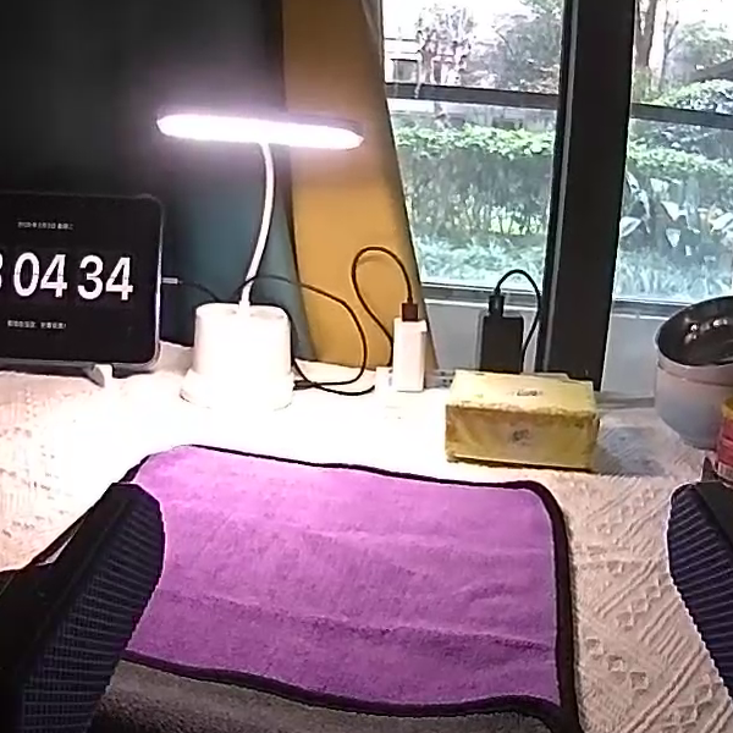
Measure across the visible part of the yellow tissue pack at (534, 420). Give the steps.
Actual size ≈ 12.0 cm
Endpoints: (444, 414), (598, 425)
Size in pixels = √((598 - 444)² + (425 - 414)²) = 154 px
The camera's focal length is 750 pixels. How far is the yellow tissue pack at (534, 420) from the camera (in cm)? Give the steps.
Distance = focal length · actual size / size in pixels = 750 · 12.0 / 154 = 58.4 cm
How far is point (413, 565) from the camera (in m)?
0.418
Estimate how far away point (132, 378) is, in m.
0.700
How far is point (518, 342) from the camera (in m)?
0.680
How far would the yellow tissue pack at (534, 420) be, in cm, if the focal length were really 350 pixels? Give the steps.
Distance = focal length · actual size / size in pixels = 350 · 12.0 / 154 = 27.3 cm
